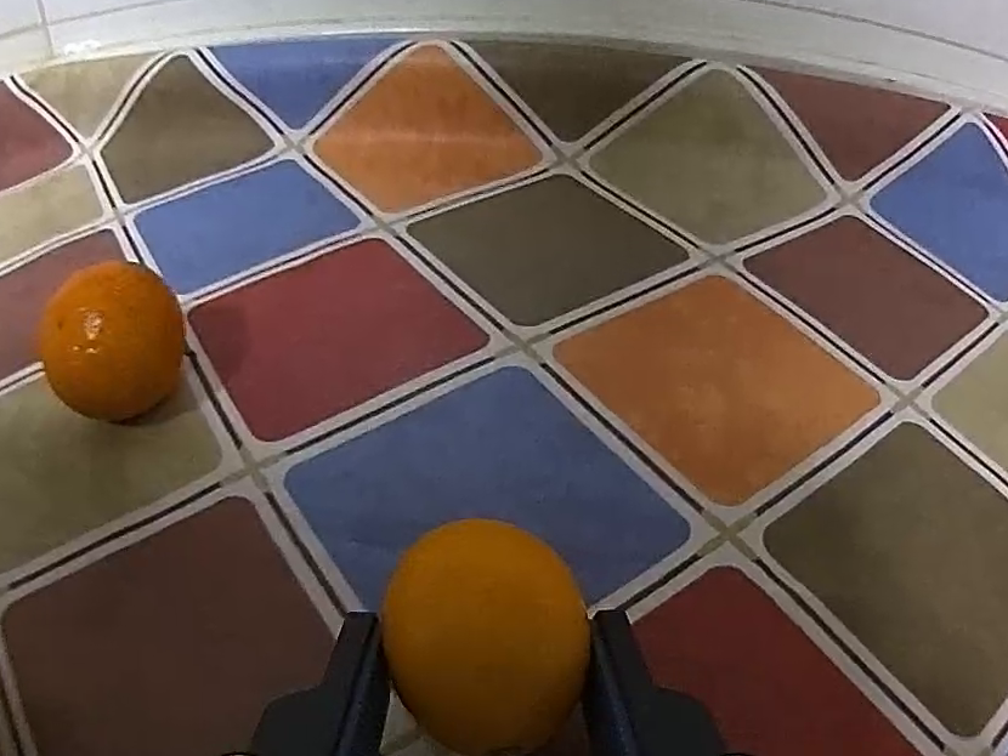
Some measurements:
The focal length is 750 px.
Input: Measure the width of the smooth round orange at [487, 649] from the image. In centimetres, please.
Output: 3.1
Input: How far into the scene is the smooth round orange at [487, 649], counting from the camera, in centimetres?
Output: 10.5
